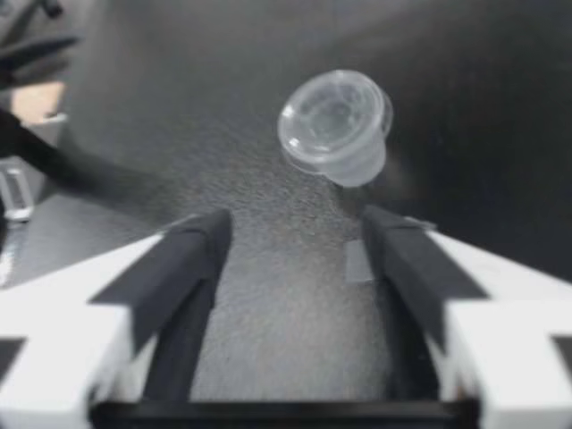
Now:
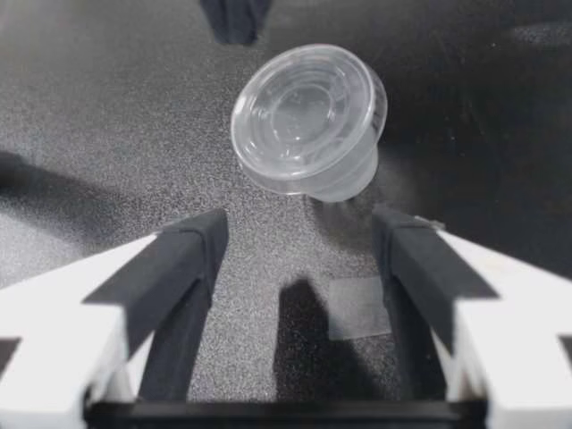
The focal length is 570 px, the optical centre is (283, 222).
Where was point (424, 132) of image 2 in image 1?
[420, 138]
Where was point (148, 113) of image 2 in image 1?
[205, 123]
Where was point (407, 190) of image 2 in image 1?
[406, 179]
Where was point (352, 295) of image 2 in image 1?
[363, 253]
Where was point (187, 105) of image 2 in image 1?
[236, 118]
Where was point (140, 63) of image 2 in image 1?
[198, 86]
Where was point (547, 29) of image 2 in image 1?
[512, 64]
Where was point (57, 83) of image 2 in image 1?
[128, 101]
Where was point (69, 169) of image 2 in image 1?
[139, 166]
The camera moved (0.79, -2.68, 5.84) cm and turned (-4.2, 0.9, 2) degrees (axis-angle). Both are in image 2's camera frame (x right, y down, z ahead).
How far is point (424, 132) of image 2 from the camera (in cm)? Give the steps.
Same point in image 1: (420, 138)
Lens distortion: small
With the camera's turn undone = (420, 138) rotated by (4.2, -0.9, -2) degrees = (409, 91)
Shift in y = 91 - 132 = -41 px
Pixels from centre = 91 - 222 = -131 px
Depth = (focal length × move down - pixels from centre × move ahead) / shift = (570 × (-2.68) - (-131) × 5.84) / (-41) = (-1527.6 - (-765.04)) / (-41) = -762.56 / (-41) = 18.6 cm
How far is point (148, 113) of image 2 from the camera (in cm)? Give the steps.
Same point in image 1: (205, 123)
Lens distortion: small
With the camera's turn undone = (205, 123) rotated by (4.2, -0.9, -2) degrees = (190, 82)
Shift in x = 190 - 148 = 42 px
Pixels from centre = 190 - 283 = -93 px
Depth = (focal length × move right - pixels from centre × move ahead) / shift = (570 × 0.79 - (-93) × 5.84) / 42 = (450.3 - (-543.12)) / 42 = 993.42 / 42 = 23.7 cm
